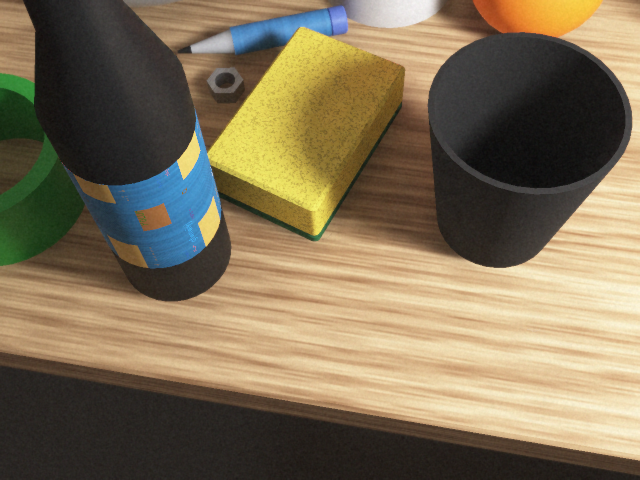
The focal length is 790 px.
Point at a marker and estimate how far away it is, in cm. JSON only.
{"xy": [271, 32], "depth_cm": 48.7}
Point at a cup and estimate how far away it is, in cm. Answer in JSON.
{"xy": [520, 139], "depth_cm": 42.5}
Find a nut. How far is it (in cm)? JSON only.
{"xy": [224, 78], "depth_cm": 48.5}
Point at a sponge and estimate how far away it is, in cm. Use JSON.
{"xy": [306, 132], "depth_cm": 42.6}
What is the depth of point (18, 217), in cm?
40.4
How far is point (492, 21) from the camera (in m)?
0.474
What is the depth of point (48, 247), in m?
0.438
